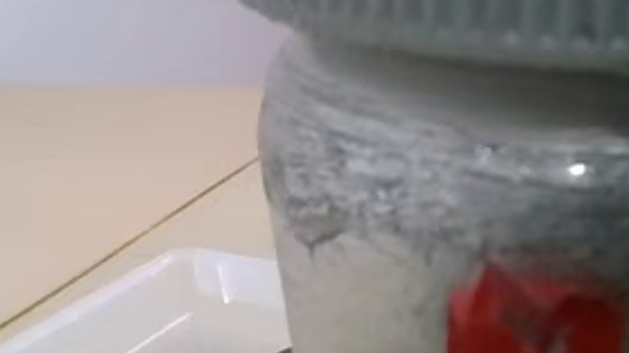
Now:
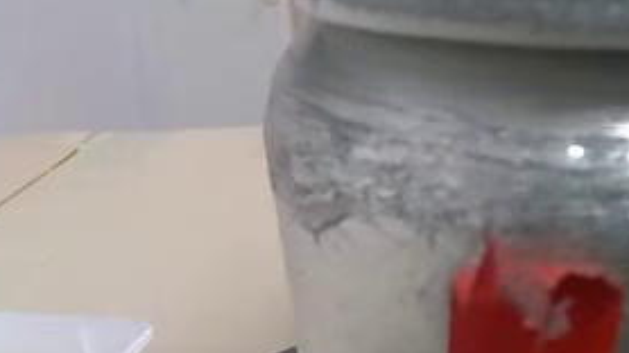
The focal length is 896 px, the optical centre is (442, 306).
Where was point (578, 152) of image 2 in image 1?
moved
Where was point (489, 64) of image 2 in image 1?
moved
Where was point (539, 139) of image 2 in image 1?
moved
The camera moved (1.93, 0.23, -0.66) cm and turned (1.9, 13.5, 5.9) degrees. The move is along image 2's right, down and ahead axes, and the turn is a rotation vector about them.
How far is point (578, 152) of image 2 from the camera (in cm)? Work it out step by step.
Match in image 1: it moved, so can't triangulate
Depth by eye ≈ 5.4 cm
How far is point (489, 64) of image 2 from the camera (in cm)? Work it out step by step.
Match in image 1: it moved, so can't triangulate
Depth by eye ≈ 5.4 cm
